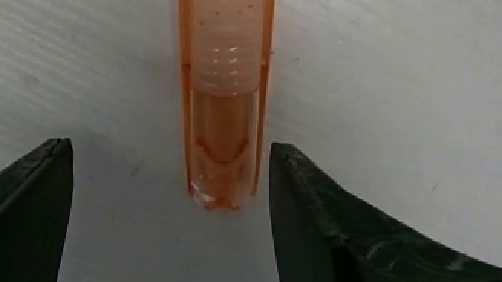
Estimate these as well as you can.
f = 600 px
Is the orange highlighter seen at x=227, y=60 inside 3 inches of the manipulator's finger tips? yes
